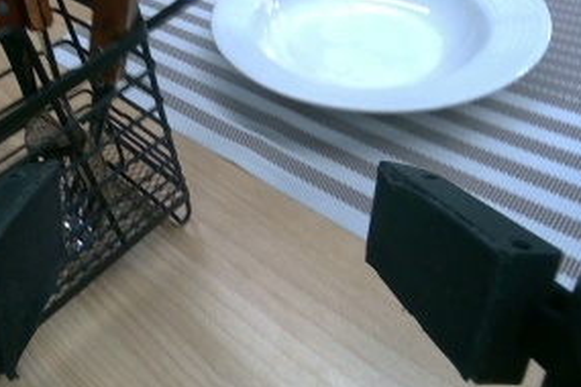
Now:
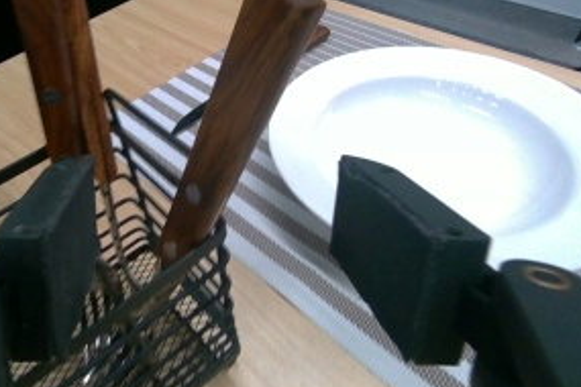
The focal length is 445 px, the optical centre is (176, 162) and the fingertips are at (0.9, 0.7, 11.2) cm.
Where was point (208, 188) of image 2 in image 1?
out of view
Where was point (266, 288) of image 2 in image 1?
[215, 157]
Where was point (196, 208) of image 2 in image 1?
out of view
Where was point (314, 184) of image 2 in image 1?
[261, 64]
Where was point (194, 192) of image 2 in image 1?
out of view
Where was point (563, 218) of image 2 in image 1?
[477, 61]
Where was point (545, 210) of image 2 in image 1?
[463, 59]
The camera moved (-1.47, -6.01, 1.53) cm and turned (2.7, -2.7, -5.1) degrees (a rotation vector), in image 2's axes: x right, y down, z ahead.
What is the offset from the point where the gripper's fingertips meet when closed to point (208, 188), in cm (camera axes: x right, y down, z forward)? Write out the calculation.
In image 1: out of view, so can't triangulate
Depth: about 12.1 cm
Right of the camera = (x - centre x) * depth / focal length = (208 - 176) * 12.1 / 445 = 0.9 cm
Down from the camera = (y - centre y) * depth / focal length = (188 - 162) * 12.1 / 445 = 0.7 cm
Offset = (right, down, depth) - fingertips = (0.9, 0.7, 12.1) - (0.9, 0.7, 11.2) = (0.0, 0.0, 0.9) cm
Is that point where the fingertips would close? maybe
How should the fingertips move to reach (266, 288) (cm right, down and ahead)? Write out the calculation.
In image 1: (215, 157)
Lens distortion: small
Without the rotation = (215, 157) rotated by (-2.7, 2.7, 5.1) degrees = (236, 182)
Disparity in y = 182 - 288 = -106 px
Pixels from centre = 182 - 162 = 20 px
Depth = (focal length * move down - pixels from centre * move ahead) / disparity = (445 * (-6.01) - 20 * 1.53) / (-106) = (-2674.45 - 30.6) / (-106) = -2705.05 / (-106) = 25.5 cm
Right of the camera = (x - centre x) * depth / focal length = (266 - 176) * 25.5 / 445 = 5.2 cm
Down from the camera = (y - centre y) * depth / focal length = (288 - 162) * 25.5 / 445 = 7.2 cm
Offset = (right, down, depth) - fingertips = (5.2, 7.2, 25.5) - (0.9, 0.7, 11.2) = (4.3, 6.5, 14.3) cm
Is that point where the fingertips would close? no
